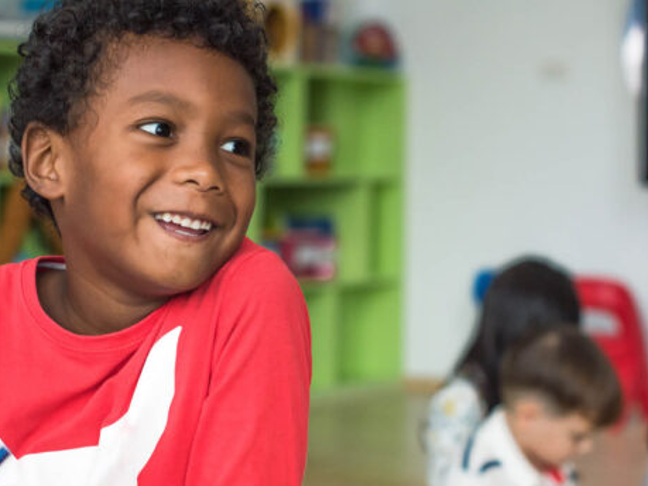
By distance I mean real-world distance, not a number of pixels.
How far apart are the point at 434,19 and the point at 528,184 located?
2.38 feet

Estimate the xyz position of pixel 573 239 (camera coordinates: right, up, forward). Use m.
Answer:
(0.89, 0.01, 5.46)

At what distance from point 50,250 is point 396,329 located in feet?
5.74

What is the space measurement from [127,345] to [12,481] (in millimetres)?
116

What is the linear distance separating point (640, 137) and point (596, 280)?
20.3 inches

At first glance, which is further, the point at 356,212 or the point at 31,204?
the point at 356,212

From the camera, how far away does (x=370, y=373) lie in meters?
5.81

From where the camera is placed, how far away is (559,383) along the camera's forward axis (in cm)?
198

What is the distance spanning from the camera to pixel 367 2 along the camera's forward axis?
5.85 m

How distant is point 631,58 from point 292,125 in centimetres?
116

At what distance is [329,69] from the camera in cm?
536

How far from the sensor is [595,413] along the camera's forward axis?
1979 millimetres

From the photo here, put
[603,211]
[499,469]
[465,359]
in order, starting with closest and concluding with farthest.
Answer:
[499,469] → [465,359] → [603,211]

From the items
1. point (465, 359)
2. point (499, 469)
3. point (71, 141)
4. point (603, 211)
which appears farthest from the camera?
point (603, 211)

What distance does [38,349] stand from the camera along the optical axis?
984 mm

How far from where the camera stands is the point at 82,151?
989 mm

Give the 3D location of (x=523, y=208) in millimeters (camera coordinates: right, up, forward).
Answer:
(718, 124, 5553)

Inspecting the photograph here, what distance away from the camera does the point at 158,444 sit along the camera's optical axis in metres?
0.95

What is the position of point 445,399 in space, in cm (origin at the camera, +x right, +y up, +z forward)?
(20, -26, 251)

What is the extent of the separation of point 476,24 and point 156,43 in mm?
4762

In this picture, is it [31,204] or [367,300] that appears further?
[367,300]

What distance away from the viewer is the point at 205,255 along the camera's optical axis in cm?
96

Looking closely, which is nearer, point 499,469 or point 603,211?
point 499,469
